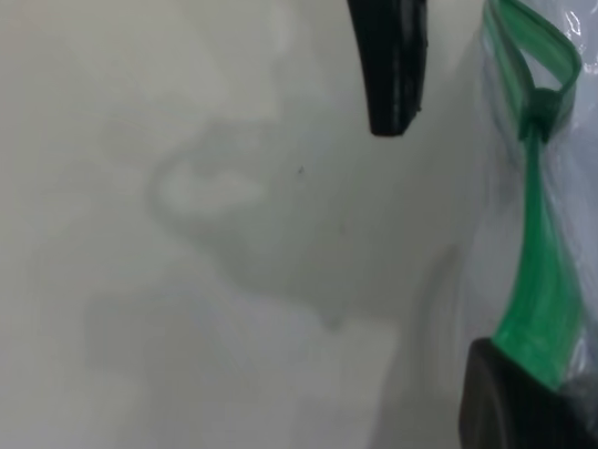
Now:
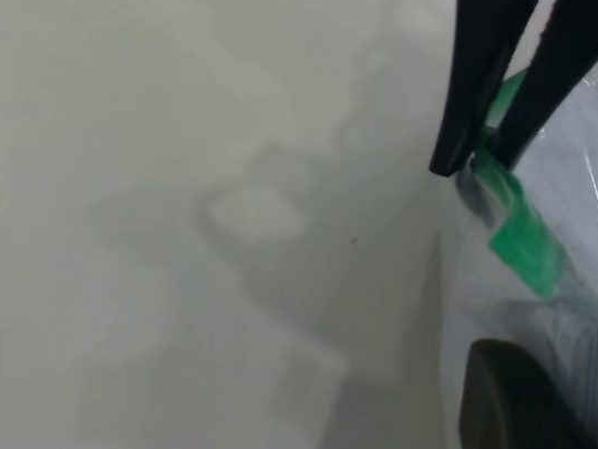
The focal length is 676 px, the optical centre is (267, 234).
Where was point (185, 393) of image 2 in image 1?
[159, 388]
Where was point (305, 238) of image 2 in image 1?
[250, 186]
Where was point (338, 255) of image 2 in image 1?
[289, 196]
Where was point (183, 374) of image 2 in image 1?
[152, 369]
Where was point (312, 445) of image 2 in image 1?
[301, 410]
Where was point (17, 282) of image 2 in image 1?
out of view
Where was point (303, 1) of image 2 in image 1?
out of view
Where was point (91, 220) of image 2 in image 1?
[18, 225]
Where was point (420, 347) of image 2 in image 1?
[394, 275]
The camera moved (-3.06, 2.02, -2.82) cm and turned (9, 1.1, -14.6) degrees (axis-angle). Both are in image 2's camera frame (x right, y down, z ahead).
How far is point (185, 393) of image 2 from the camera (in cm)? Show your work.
Match in image 1: (159, 388)
Lens distortion: small
Without the rotation = (159, 388) rotated by (-9, -1.1, 14.6) degrees = (89, 468)
Shift in x = 89 - 185 = -96 px
Pixels from centre = 89 - 267 = -178 px
Depth = (focal length · move right - pixels from centre · move ahead) / shift = (676 · (-3.06) - (-178) · (-2.82)) / (-96) = (-2068.56 - 501.96) / (-96) = -2570.52 / (-96) = 26.8 cm
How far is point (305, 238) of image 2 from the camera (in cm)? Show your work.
Match in image 1: (250, 186)
Lens distortion: small
Without the rotation = (250, 186) rotated by (-9, -1.1, 14.6) degrees = (236, 287)
Shift in x = 236 - 305 = -69 px
Pixels from centre = 236 - 267 = -31 px
Depth = (focal length · move right - pixels from centre · move ahead) / shift = (676 · (-3.06) - (-31) · (-2.82)) / (-69) = (-2068.56 - 87.42) / (-69) = -2155.98 / (-69) = 31.2 cm
